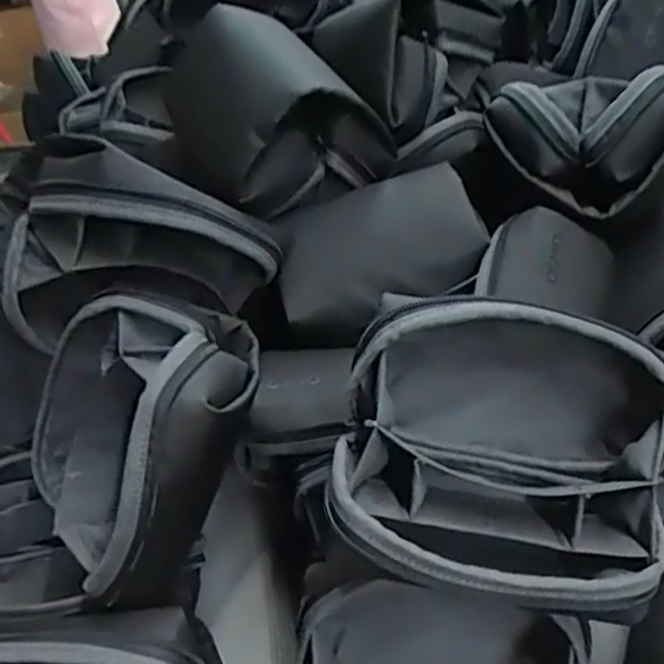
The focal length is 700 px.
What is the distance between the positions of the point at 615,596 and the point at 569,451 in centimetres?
10.1

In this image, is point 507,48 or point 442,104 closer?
point 442,104

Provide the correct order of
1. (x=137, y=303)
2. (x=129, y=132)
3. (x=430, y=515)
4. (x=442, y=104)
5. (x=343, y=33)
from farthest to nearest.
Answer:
(x=129, y=132), (x=343, y=33), (x=442, y=104), (x=137, y=303), (x=430, y=515)

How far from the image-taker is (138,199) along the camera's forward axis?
425mm

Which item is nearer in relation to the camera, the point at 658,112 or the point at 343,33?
the point at 658,112

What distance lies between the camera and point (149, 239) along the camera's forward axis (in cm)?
45.3

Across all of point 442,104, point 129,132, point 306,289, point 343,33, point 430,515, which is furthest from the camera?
point 129,132

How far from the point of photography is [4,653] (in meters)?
0.387

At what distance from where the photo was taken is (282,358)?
532mm

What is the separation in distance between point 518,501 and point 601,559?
0.184ft

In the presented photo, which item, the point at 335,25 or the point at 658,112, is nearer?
the point at 658,112

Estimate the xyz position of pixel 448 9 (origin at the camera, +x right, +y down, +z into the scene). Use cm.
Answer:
(9.4, -25.7, 57.3)

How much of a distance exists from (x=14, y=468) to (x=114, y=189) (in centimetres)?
25.6

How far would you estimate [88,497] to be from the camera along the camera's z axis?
0.464 meters

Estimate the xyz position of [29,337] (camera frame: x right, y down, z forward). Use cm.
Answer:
(-19.3, 0.4, 46.0)

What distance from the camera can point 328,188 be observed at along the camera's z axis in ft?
1.812

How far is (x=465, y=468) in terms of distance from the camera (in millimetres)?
372

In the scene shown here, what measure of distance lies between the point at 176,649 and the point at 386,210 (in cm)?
33.1

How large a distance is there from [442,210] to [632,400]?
20.3 centimetres

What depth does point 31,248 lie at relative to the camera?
45.9cm

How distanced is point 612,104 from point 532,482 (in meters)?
0.262

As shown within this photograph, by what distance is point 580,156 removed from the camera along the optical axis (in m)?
0.490

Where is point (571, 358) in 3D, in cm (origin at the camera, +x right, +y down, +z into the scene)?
(12.8, 1.4, 36.9)
